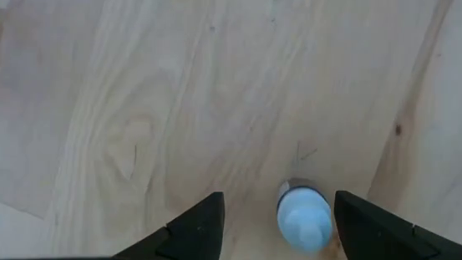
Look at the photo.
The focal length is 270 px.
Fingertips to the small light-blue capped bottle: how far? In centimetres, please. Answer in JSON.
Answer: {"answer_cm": 3.0}
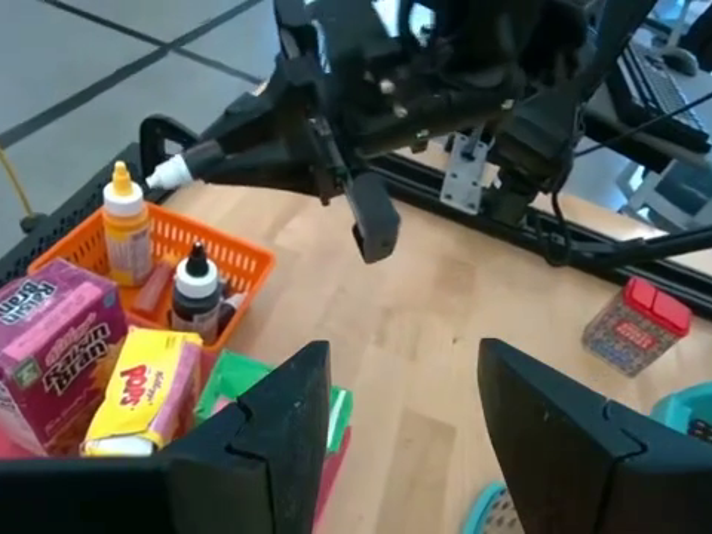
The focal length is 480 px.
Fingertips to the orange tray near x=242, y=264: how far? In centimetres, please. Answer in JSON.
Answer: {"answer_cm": 32.9}
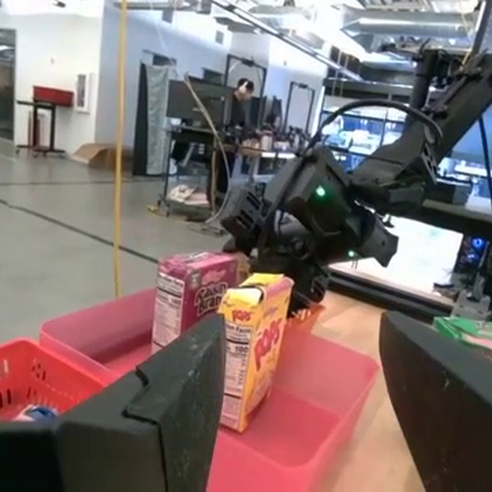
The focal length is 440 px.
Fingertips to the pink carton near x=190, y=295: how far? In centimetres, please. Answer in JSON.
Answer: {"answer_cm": 29.8}
